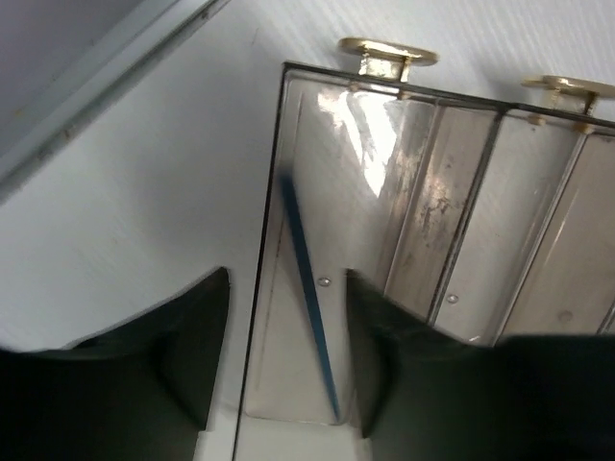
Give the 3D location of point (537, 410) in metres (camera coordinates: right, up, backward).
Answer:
(0.020, -0.015, -0.031)

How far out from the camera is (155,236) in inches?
8.29

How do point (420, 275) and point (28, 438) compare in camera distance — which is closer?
point (28, 438)

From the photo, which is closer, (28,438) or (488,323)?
(28,438)

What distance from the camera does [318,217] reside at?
8.19 inches

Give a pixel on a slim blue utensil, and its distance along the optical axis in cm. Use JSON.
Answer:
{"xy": [310, 288], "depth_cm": 22.4}

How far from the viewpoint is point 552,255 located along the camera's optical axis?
21.9 centimetres

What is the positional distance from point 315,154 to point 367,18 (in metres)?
0.067

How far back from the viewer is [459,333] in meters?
0.238

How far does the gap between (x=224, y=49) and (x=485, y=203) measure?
158 mm

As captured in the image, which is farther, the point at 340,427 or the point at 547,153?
the point at 340,427

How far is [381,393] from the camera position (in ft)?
0.234

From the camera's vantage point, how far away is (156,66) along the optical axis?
179 mm

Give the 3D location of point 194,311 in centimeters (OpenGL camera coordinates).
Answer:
(-2.7, -2.0, -9.7)

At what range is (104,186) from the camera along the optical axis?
0.655 feet

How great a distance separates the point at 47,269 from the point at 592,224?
12.37 inches

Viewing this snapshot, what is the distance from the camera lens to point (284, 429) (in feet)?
0.873

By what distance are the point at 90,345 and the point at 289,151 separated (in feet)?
0.464
